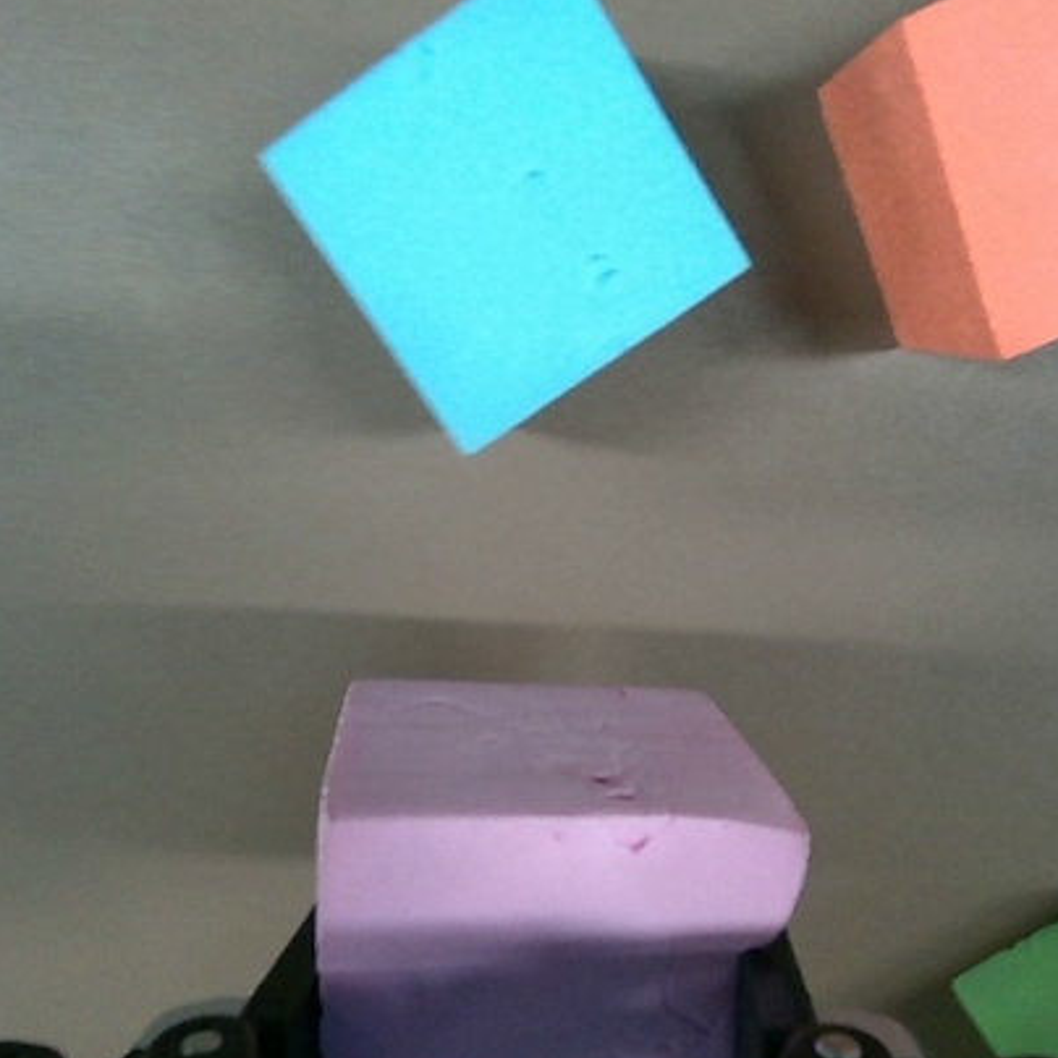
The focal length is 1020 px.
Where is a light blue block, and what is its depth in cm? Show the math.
Pixel: (501, 192)
Opposite edges: (404, 45), (617, 356)
Size in pixels = √((617 - 404)² + (356 - 45)²) = 377 px
Actual size ≈ 6.0 cm
Depth = focal length · actual size / size in pixels = 1020 · 6.0 / 377 = 16.2 cm
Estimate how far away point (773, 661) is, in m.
0.256
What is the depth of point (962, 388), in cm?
24.1
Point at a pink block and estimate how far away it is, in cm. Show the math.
Pixel: (553, 862)
Opposite edges: (319, 947), (738, 950)
Size in pixels = √((738 - 319)² + (950 - 947)²) = 419 px
Actual size ≈ 5.4 cm
Depth = focal length · actual size / size in pixels = 1020 · 5.4 / 419 = 13.1 cm
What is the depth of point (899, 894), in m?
0.276
